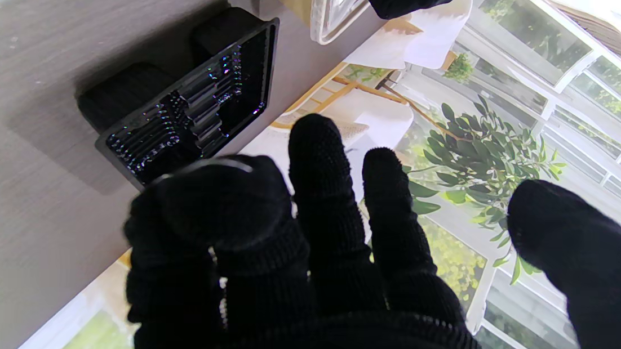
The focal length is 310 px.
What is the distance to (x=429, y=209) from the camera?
0.50m

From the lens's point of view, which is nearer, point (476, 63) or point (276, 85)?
point (276, 85)

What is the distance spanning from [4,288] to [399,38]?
695mm

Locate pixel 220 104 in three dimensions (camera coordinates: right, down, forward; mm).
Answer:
(-82, -64, 288)

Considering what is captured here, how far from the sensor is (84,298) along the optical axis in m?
0.40

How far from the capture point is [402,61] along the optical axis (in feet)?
2.02

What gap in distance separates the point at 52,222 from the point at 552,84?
96.0cm

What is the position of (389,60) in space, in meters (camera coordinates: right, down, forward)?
(0.162, -0.234, 0.611)

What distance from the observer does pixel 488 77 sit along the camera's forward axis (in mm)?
664

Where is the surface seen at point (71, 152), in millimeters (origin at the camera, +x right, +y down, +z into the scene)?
(-166, -15, 226)

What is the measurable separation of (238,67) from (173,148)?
0.11m

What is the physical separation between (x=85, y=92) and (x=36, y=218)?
0.372 ft

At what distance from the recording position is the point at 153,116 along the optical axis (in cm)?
26.7

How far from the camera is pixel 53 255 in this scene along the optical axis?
0.30 m

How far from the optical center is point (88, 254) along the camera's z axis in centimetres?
35.1

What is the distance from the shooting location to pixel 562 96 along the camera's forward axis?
0.68 m

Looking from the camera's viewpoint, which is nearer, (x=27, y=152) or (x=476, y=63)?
(x=27, y=152)

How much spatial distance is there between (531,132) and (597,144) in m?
0.18

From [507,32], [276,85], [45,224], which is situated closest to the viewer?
[45,224]

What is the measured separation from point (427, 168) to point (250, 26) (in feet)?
1.31

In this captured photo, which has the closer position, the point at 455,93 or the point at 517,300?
the point at 517,300

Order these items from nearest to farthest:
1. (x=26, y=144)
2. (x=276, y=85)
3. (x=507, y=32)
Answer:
(x=26, y=144) → (x=276, y=85) → (x=507, y=32)

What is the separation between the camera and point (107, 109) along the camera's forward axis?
0.643 feet
